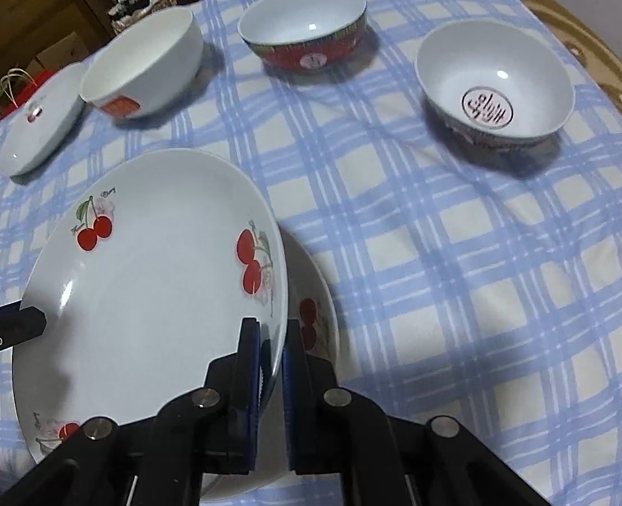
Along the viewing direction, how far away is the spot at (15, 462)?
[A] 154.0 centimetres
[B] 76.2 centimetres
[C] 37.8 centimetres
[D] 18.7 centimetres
D
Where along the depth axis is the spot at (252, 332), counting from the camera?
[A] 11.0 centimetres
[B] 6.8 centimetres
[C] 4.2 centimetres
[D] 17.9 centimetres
A
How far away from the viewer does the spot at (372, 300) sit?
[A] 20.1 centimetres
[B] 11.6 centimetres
A
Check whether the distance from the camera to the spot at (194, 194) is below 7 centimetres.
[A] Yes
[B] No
B
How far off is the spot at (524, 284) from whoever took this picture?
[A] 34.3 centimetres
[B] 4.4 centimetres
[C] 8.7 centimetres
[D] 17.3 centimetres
D
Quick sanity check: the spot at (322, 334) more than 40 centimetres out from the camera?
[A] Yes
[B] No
B
